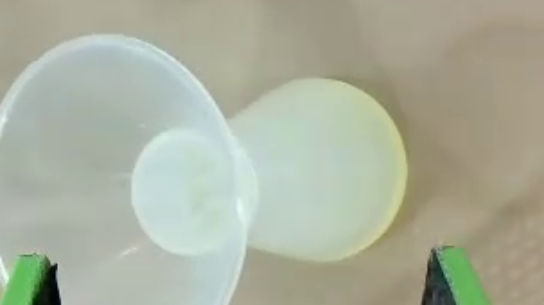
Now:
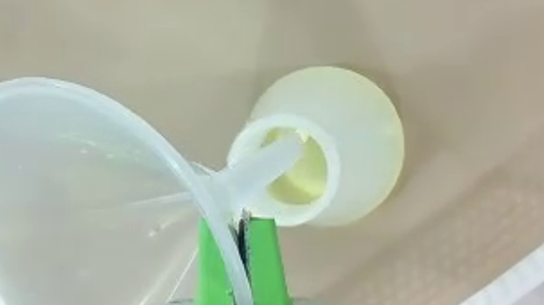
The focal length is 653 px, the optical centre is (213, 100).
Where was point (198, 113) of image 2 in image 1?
hidden
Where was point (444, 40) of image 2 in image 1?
[455, 46]
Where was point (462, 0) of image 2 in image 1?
out of view
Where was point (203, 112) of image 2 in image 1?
hidden
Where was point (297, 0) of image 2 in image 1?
[290, 7]
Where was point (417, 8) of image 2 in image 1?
[423, 9]
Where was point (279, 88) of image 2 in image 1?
[264, 104]
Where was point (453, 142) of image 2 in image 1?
[466, 165]
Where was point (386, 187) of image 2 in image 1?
[385, 217]
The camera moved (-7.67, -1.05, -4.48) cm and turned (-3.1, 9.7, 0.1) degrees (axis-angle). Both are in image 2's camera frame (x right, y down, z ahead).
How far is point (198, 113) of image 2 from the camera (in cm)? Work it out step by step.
Match in image 1: hidden, so can't triangulate
Estimated depth ≈ 45.6 cm
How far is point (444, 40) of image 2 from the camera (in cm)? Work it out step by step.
Match in image 1: (455, 46)
Lens distortion: too large to triangulate
Estimated depth ≈ 40.9 cm
